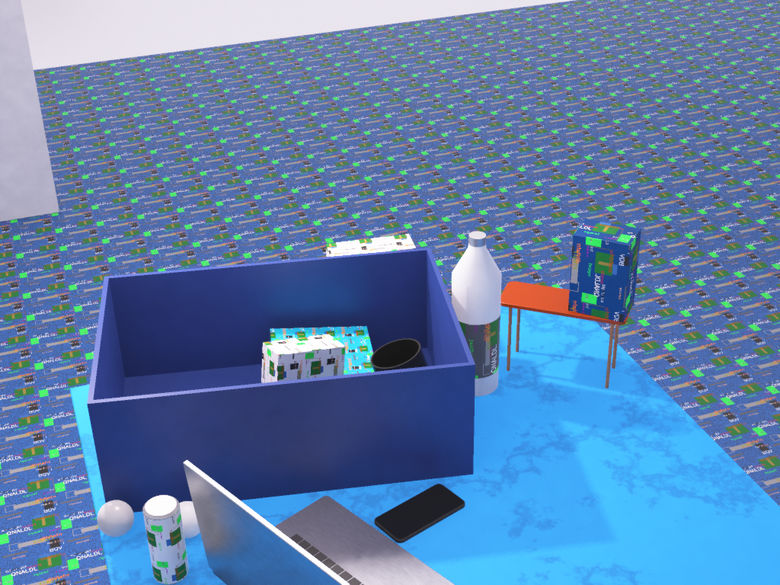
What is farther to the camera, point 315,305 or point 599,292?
point 315,305

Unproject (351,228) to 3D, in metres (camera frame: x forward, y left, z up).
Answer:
(4.420, 0.148, 0.244)

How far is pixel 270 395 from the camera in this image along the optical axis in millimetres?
1787

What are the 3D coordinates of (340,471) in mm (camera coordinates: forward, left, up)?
(1882, 80, -293)

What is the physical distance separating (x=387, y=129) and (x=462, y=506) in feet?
11.832

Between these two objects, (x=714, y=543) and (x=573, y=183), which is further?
(x=573, y=183)

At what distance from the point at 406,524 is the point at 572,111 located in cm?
390.2

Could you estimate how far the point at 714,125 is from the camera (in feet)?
17.199

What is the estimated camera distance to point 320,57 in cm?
617.6

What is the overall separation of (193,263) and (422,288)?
2167mm

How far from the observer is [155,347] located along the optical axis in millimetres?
2168

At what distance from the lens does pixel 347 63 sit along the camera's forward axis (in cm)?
608.1

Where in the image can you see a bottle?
(479, 309)

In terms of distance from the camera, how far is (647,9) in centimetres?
680.7

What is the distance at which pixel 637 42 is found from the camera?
20.627ft

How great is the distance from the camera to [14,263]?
4232 mm

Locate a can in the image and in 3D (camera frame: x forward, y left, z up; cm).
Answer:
[166,539], at (167.1, 32.4, -35.8)

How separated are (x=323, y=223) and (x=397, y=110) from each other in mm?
1222
